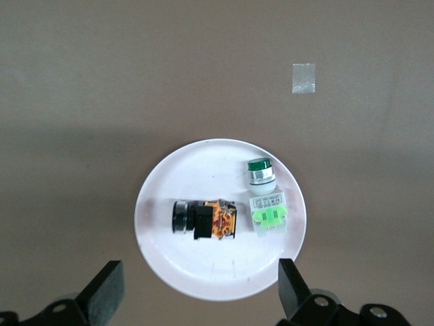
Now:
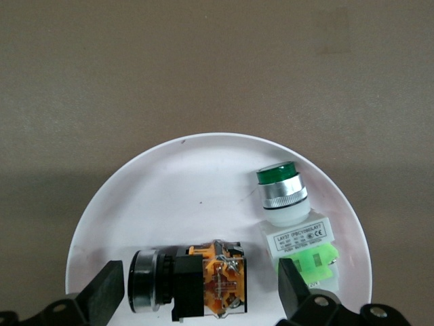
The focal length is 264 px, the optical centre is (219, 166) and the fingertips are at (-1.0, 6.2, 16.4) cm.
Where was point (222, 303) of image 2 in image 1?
[221, 232]
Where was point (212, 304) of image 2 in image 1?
[216, 232]
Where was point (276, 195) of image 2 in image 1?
[257, 177]
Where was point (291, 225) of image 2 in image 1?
[264, 194]
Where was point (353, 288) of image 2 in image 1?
[295, 232]
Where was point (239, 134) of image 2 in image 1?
[239, 141]
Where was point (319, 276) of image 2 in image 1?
[276, 222]
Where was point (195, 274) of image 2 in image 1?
[208, 216]
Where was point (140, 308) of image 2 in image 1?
[177, 231]
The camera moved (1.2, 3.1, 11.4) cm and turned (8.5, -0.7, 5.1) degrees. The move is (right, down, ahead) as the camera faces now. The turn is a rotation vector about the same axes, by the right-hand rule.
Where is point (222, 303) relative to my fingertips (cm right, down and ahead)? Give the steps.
Match in image 1: (221, 232)
Lens distortion: small
With the camera's turn undone = (221, 232) rotated by (-8.5, 0.7, -5.1) degrees = (232, 275)
Shift in y = 275 - 303 = -28 px
Pixels from centre = 275 - 166 = 109 px
Depth = (focal length * move down - pixels from centre * move ahead) / shift = (264 * 3.1 - 109 * 11.4) / (-28) = (818.4 - 1242.6) / (-28) = -424.2 / (-28) = 15.2 cm
Right of the camera = (x - centre x) * depth / focal length = (222 - 219) * 15.2 / 264 = 0.2 cm
Down from the camera = (y - centre y) * depth / focal length = (303 - 166) * 15.2 / 264 = 7.9 cm
Offset = (right, down, depth) - fingertips = (0.2, 7.9, 15.2) - (-1.0, 6.2, 16.4) = (1.2, 1.7, -1.2) cm
Would the fingertips close on that exact spot? maybe
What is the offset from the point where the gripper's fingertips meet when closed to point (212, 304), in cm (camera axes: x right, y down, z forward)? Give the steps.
Match in image 1: (216, 232)
Lens distortion: small
With the camera's turn undone = (216, 232) rotated by (-8.5, 0.7, -5.1) degrees = (227, 275)
Shift in y = 275 - 304 = -29 px
Pixels from centre = 275 - 166 = 109 px
Depth = (focal length * move down - pixels from centre * move ahead) / shift = (264 * 3.1 - 109 * 11.4) / (-29) = (818.4 - 1242.6) / (-29) = -424.2 / (-29) = 14.6 cm
Right of the camera = (x - centre x) * depth / focal length = (212 - 219) * 14.6 / 264 = -0.4 cm
Down from the camera = (y - centre y) * depth / focal length = (304 - 166) * 14.6 / 264 = 7.6 cm
Offset = (right, down, depth) - fingertips = (-0.4, 7.6, 14.6) - (-1.0, 6.2, 16.4) = (0.6, 1.4, -1.8) cm
Would the fingertips close on that exact spot? maybe
